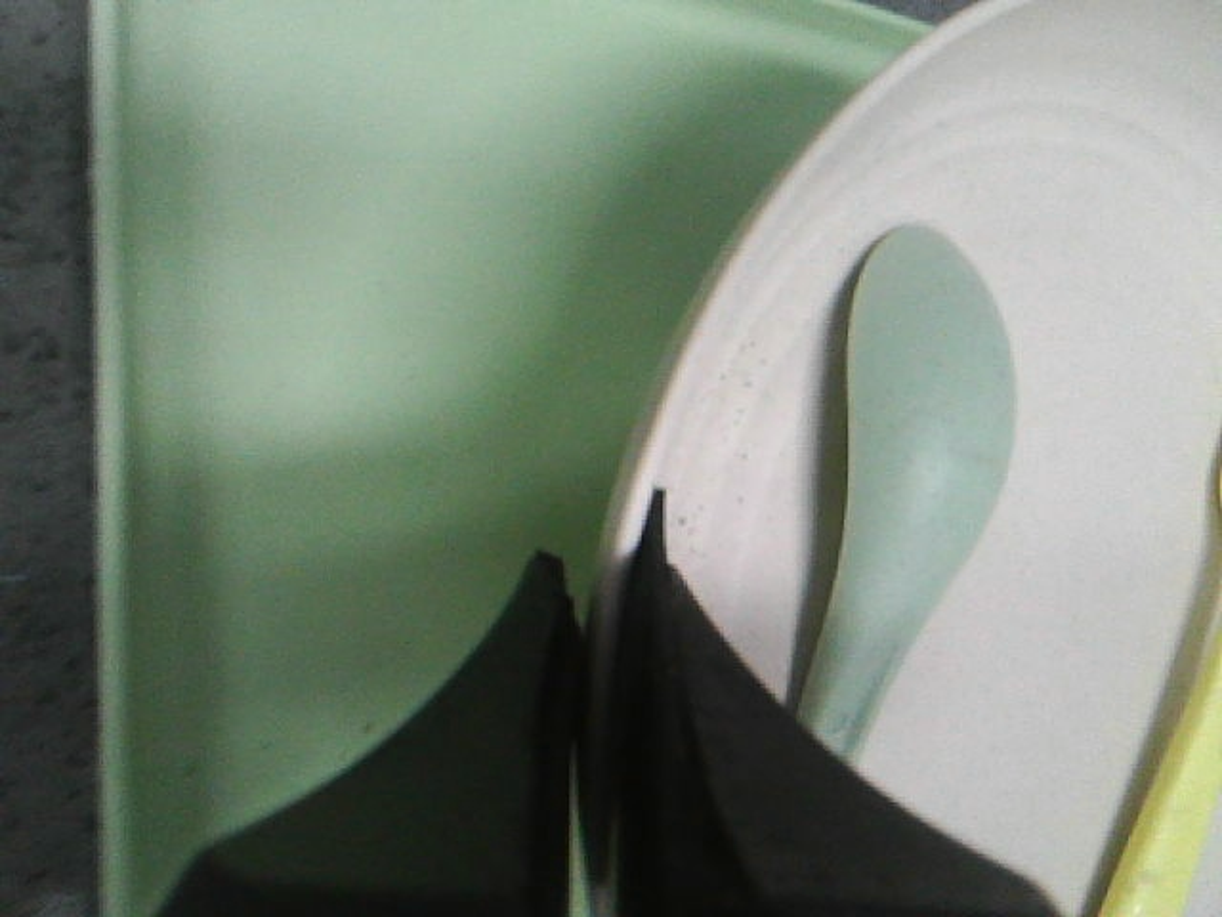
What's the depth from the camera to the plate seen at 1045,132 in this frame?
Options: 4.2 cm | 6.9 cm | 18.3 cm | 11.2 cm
18.3 cm
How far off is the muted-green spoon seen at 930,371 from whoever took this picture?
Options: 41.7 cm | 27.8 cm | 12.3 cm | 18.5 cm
18.5 cm
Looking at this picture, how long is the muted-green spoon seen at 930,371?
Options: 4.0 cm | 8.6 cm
8.6 cm
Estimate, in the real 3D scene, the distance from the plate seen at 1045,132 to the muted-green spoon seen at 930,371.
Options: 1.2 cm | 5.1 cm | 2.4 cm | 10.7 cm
5.1 cm
